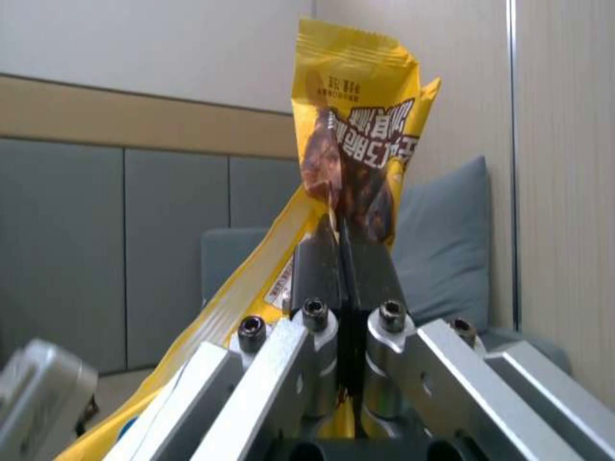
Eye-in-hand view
Measured from the camera, the wrapper at (353, 128) is fifteen centimetres away.
Ranking point (225, 200) and point (432, 68) by depth, the farther comes out as point (225, 200).
The segment joining point (103, 22) and the wrapper at (353, 128) has a length of one hundred seventy-one centimetres.
Looking through the camera, point (350, 182) is about fourteen centimetres away.
The distance from point (508, 86) to point (438, 144) is twenty-six centimetres.
The distance between the lens and point (103, 22) is one hundred forty centimetres.
Measured in 3D, the distance from point (432, 68) to point (350, 182) is one hundred fifteen centimetres.
From the look of it, point (163, 308) is one hundred fifty-seven centimetres from the camera.
